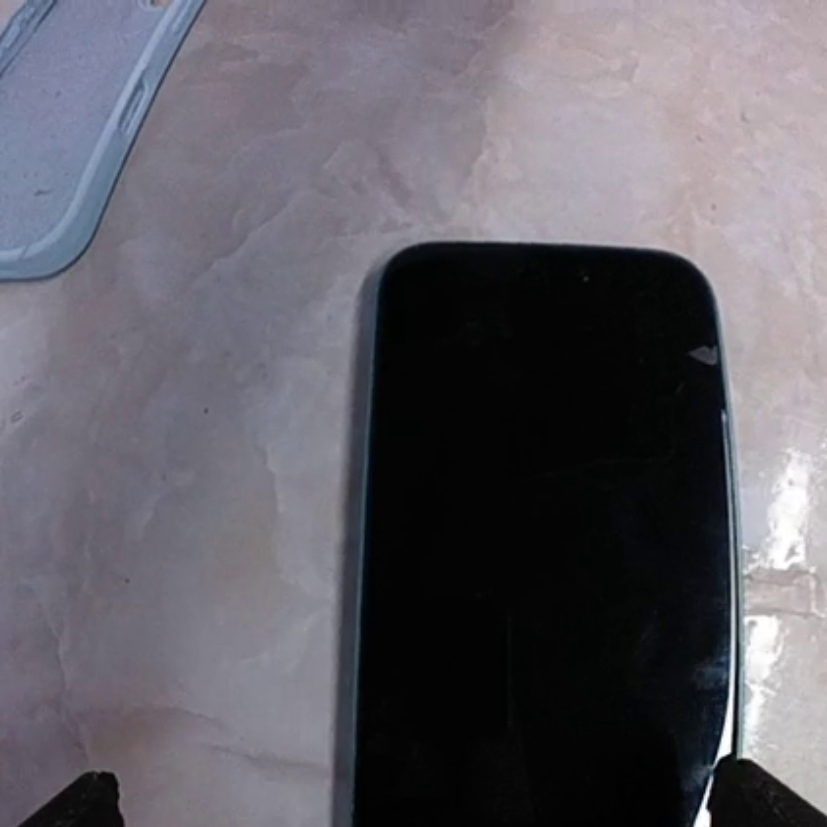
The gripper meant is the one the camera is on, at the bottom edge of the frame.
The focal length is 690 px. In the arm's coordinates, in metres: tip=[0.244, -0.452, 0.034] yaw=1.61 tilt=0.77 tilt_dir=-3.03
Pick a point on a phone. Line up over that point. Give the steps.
Phone: at (547, 608)
Spot straight below the gripper: (424, 795)
Gap right in the image ≈ 0.022 m
Gap up in the image ≈ 0.032 m
Image right, in the arm's axes = (cos(yaw), sin(yaw)) = (cos(1.61), sin(1.61)) = (-0.039, 0.999)
Image up, in the arm's axes = (-sin(yaw), cos(yaw)) = (-0.999, -0.039)
Move = gap right · image right + gap up · image up = 0.022 · (-0.039, 0.999) + 0.032 · (-0.999, -0.039) = (-0.033, 0.021) m
Goal = tip + move = (0.244, -0.452) + (-0.033, 0.021) = (0.211, -0.431) m
Distance to move = √((-0.033)² + 0.021²) = 0.039 m
Already lined up (within 0.02 m)? 0.039 ≥ 0.02, so no
